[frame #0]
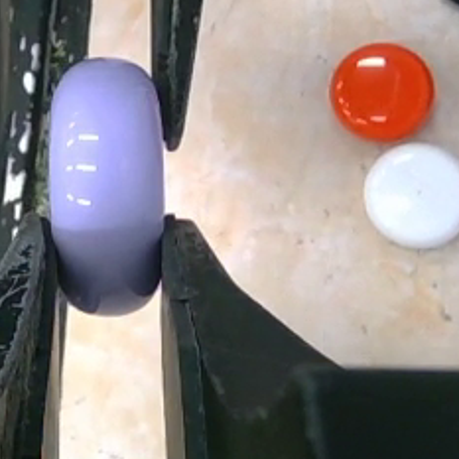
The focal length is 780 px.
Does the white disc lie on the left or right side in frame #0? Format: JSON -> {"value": "right"}
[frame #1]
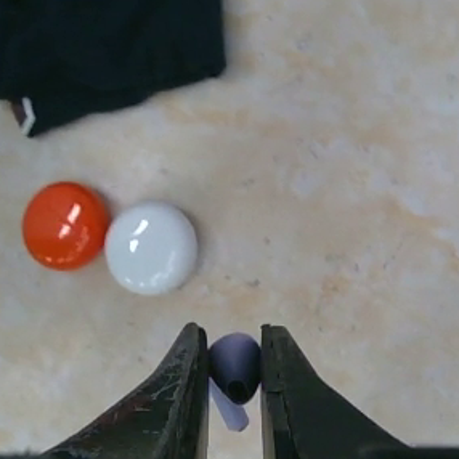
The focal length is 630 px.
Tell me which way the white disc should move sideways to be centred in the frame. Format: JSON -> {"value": "right"}
